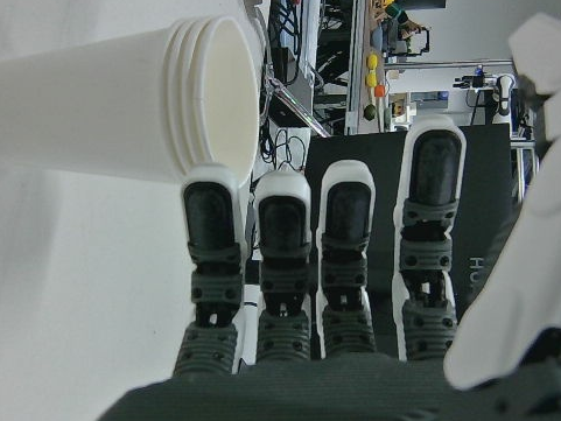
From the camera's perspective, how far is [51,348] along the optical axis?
1.062ft

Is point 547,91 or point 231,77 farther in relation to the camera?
point 231,77

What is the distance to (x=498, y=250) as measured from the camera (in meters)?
0.08

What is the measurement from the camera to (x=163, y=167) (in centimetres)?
23.9

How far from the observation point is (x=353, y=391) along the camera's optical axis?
0.08 meters

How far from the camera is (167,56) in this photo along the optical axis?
226 mm

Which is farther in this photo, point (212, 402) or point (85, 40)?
point (85, 40)

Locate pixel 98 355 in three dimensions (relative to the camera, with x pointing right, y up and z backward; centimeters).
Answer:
(-12.4, -9.9, -37.0)

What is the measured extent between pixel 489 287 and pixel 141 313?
38.2cm

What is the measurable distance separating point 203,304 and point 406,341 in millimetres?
66

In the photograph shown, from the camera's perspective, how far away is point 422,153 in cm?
16.5

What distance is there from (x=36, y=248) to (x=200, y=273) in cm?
17.4

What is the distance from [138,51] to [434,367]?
0.640 feet

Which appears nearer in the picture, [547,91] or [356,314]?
[547,91]

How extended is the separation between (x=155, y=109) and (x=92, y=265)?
0.17 meters

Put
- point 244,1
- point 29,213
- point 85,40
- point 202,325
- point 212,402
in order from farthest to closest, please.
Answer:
point 244,1 > point 85,40 > point 29,213 > point 202,325 > point 212,402

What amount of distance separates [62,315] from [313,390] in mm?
289

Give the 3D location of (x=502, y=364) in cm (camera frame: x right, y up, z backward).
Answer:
(3.0, -2.1, -7.1)

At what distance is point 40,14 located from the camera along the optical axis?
31.2cm

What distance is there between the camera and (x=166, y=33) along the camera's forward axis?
0.23m

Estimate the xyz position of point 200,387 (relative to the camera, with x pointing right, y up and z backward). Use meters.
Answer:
(-0.013, -0.028, -0.084)

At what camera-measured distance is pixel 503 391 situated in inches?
2.66

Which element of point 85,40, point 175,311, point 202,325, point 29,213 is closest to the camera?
point 202,325
